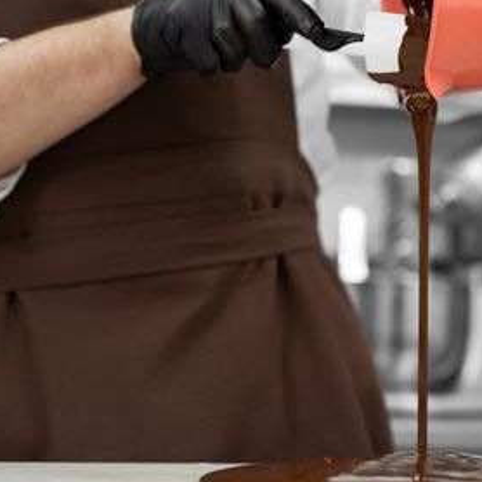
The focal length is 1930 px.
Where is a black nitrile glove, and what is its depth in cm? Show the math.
Position in the image: (221, 23)
Edges: (134, 39), (311, 9)
Size in the image = √((311 - 134)² + (39 - 9)²) = 180 px
True size ≈ 13.3 cm
Distance from the camera = focal length × true size / size in the image = 1930 × 13.3 / 180 = 142.6 cm
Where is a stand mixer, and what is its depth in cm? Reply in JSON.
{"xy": [474, 285], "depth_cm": 286.3}
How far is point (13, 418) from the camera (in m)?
1.518
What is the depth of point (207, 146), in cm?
158.3
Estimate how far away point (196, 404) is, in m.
1.516
